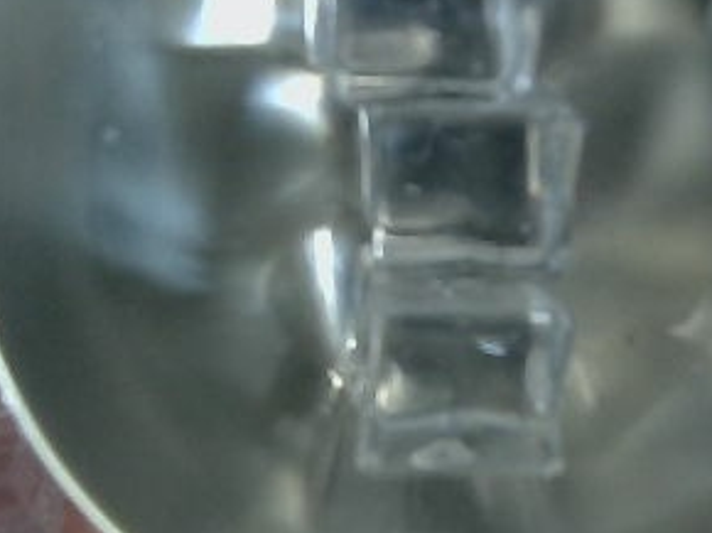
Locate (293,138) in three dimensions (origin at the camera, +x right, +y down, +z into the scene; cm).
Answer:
(-0.6, -1.3, 11.6)

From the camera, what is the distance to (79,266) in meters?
0.111

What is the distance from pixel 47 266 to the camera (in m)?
0.109

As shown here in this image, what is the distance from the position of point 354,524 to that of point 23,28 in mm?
59

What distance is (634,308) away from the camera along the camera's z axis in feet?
0.386

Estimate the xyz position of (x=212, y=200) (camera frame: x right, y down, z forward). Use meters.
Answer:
(-0.015, -0.007, 0.116)

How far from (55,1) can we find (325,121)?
3.0 centimetres

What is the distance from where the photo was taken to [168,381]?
0.361ft

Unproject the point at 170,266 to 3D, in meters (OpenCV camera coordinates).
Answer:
(-0.018, 0.000, 0.114)

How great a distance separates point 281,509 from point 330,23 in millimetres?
48

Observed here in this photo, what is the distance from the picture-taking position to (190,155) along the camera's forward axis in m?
0.116

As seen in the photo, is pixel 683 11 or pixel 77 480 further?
pixel 683 11

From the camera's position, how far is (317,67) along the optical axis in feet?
0.381

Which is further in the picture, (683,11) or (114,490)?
(683,11)

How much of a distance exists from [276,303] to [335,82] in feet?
0.076

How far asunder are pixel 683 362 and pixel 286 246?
43 millimetres

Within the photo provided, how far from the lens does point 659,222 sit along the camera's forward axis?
120 mm

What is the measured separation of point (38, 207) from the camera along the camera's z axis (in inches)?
4.33

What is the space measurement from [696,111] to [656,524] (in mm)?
44

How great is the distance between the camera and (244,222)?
4.54 inches
